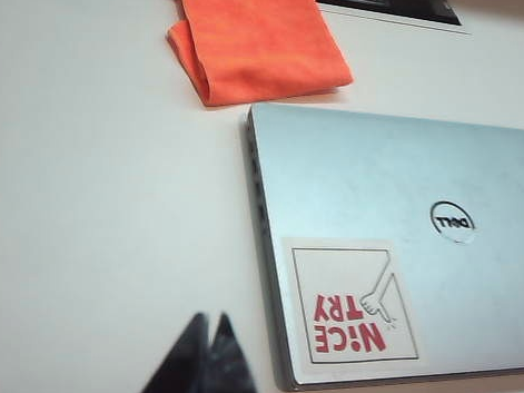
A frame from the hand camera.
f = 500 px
**Tell me the sideways offset of the laptop at pixel (435, 249) relative to the end effector. Answer in a sentence.**
Measured left/right from the fingertips, the laptop at pixel (435, 249) sits 14.3 centimetres right.

**What is the depth gap between the gripper fingertips and the laptop at pixel (435, 249), along the approach direction only? Answer in a sentence.**
The fingertips would draw even with the laptop at pixel (435, 249) after a forward move of 23.8 centimetres.

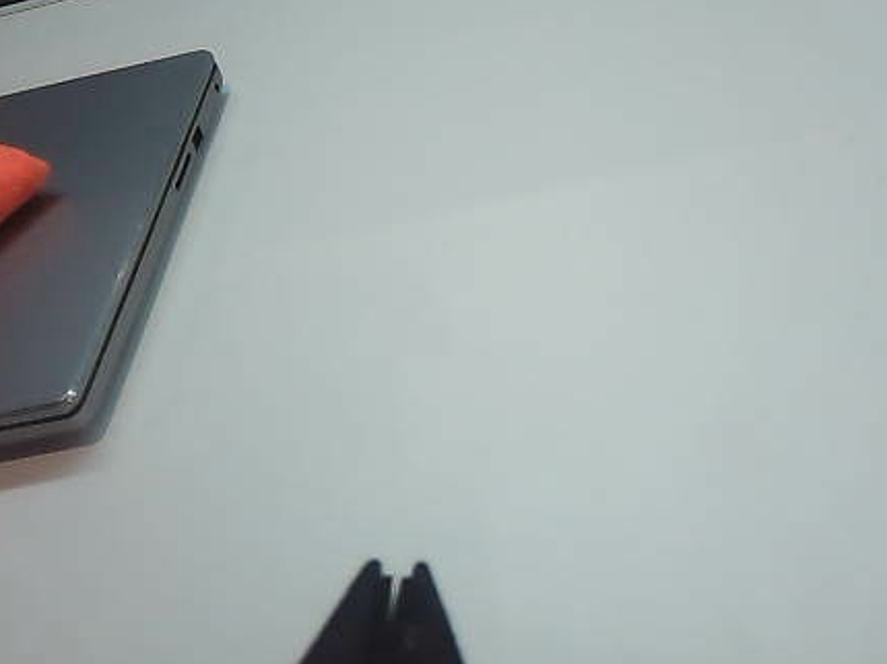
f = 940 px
**Tell me the sideways offset of the laptop at pixel (1, 366) relative to the end effector. Answer in a sentence.**
Measured left/right from the fingertips, the laptop at pixel (1, 366) sits 14.9 centimetres left.

**What is the depth gap between the gripper fingertips and the laptop at pixel (1, 366), along the approach direction only? Answer in a sentence.**
The fingertips would draw even with the laptop at pixel (1, 366) after a forward move of 17.0 centimetres.

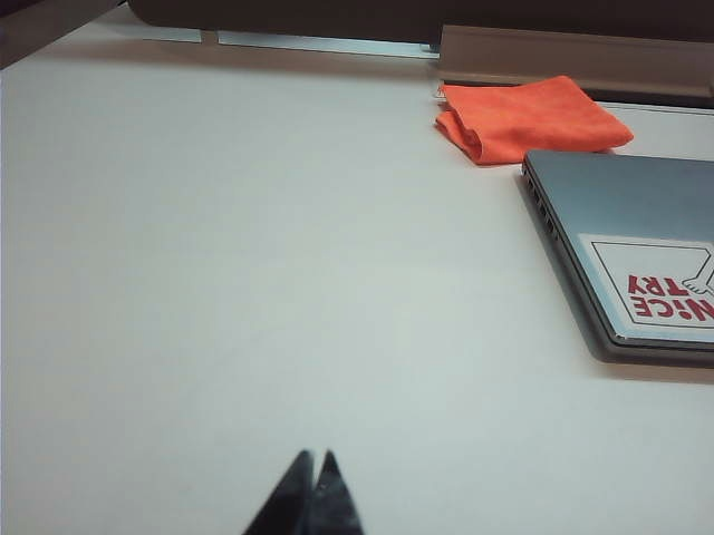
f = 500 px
**Tell me the sideways offset of the laptop at pixel (628, 220) relative to the end effector. Answer in a sentence.**
Measured left/right from the fingertips, the laptop at pixel (628, 220) sits 19.3 centimetres right.

**What is the depth gap between the gripper fingertips and the laptop at pixel (628, 220), along the approach direction only? Answer in a sentence.**
The fingertips would draw even with the laptop at pixel (628, 220) after a forward move of 27.0 centimetres.

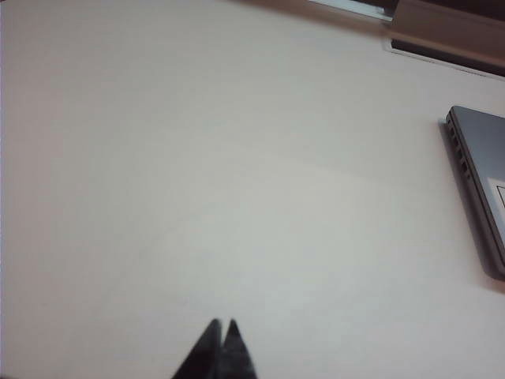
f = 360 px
**Tell me the sideways offset of the laptop at pixel (476, 132) relative to the end effector. Answer in a sentence.**
Measured left/right from the fingertips, the laptop at pixel (476, 132) sits 23.0 centimetres right.

**What is the depth gap between the gripper fingertips and the laptop at pixel (476, 132), along the approach direction only? Answer in a sentence.**
The fingertips would draw even with the laptop at pixel (476, 132) after a forward move of 29.2 centimetres.

